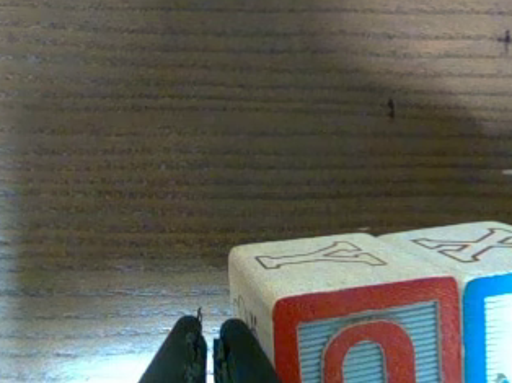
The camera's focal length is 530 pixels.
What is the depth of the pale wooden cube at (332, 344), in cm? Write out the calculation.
Actual size ≈ 3.0 cm
Edges: (263, 347), (458, 339)
Size in the image = √((458 − 263)² + (347 − 339)²) = 195 px
Distance from the camera = focal length × actual size / size in the image = 530 × 3.0 / 195 = 8.2 cm
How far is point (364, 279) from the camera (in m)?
0.08
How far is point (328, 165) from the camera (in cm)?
13.3
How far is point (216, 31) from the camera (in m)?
0.13
